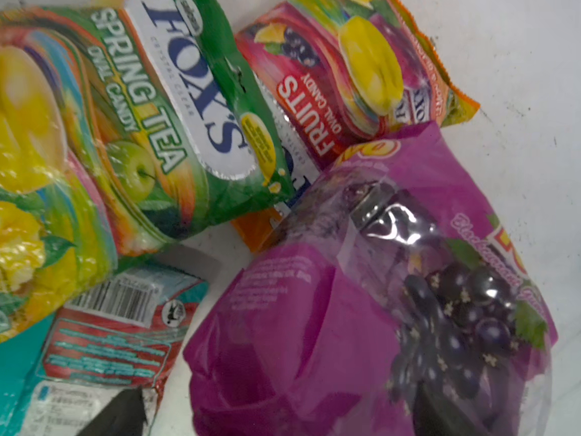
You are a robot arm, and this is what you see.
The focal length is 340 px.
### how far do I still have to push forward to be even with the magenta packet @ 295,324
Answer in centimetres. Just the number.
1.5

